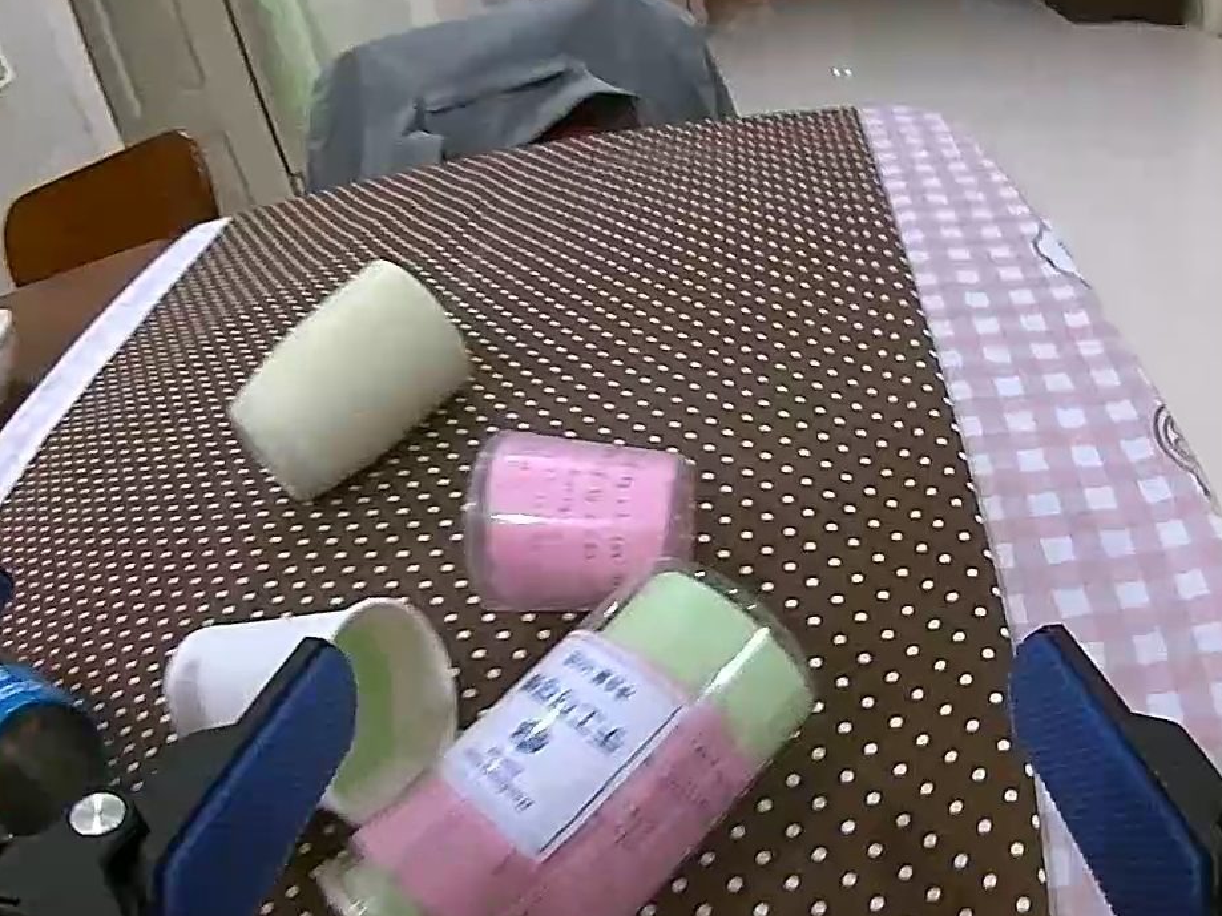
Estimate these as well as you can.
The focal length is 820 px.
Operator: Starting at the white cup seen at [349, 383] in the picture, which horizontal direction leads away from the pink cup seen at [563, 520], right or left?
[A] right
[B] left
Robot: B
Operator: Is the white cup seen at [349, 383] lost if only the left half of the frame is kept?
[A] yes
[B] no
Robot: B
